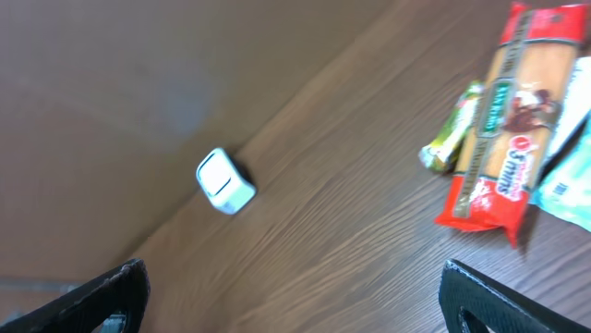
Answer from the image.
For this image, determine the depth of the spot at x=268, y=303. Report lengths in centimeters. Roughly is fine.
55 cm.
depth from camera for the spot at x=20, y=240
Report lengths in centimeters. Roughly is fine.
Depth: 78 cm.
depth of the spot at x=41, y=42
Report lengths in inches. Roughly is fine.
Somewhere near 19 in.
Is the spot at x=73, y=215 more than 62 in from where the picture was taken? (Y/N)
N
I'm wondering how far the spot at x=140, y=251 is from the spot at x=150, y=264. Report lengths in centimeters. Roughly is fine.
roughly 8 cm
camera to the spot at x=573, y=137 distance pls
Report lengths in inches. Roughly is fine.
The depth is 15 in.
